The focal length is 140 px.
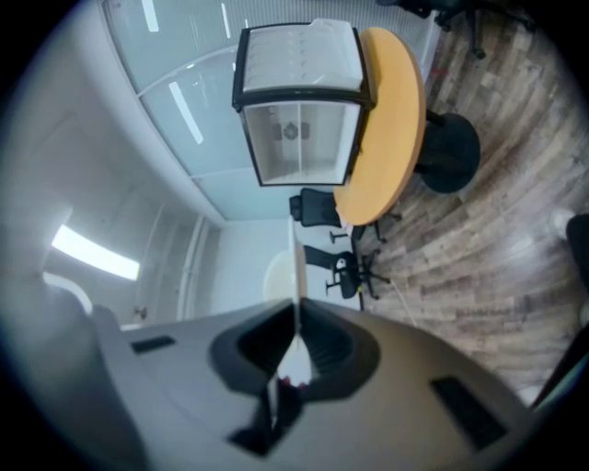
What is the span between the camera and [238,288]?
202.9cm

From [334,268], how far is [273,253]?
3.402 feet

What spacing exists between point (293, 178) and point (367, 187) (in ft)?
1.18

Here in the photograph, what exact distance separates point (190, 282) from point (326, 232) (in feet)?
7.62

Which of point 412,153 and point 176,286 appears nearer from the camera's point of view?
point 412,153

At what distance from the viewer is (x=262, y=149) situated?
1.959ft

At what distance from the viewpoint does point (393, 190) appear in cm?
32.9

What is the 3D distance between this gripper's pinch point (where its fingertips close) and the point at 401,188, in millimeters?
395

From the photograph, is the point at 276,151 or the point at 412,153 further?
the point at 276,151

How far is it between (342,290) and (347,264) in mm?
406

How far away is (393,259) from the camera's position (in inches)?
49.66

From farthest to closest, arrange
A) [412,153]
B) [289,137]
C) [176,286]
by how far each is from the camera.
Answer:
[176,286], [289,137], [412,153]

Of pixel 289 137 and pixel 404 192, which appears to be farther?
pixel 404 192

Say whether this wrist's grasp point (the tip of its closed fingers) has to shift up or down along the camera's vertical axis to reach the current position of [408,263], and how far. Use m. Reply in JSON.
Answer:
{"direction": "down", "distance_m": 0.226}

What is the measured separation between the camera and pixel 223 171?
138.8 cm

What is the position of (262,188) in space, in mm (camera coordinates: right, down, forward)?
(-425, -561, 1661)

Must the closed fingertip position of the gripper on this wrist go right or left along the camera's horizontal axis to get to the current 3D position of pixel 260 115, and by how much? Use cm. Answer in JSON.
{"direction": "left", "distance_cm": 15.9}

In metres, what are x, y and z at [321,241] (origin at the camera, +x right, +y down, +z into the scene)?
(0.407, 0.141, 2.233)

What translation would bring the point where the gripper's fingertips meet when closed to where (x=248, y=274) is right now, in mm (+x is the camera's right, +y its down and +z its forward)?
(-759, 618, 1998)

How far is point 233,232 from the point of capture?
7.967ft

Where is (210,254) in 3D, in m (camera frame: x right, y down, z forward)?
(-1.574, 0.393, 2.269)

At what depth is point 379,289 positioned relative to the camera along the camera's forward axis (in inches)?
58.17

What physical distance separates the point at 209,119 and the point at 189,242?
2326 millimetres

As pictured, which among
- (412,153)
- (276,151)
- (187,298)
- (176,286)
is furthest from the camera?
(176,286)

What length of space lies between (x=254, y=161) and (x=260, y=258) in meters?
1.83

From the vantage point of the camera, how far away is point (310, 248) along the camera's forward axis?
5.368 ft

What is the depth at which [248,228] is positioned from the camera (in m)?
2.42
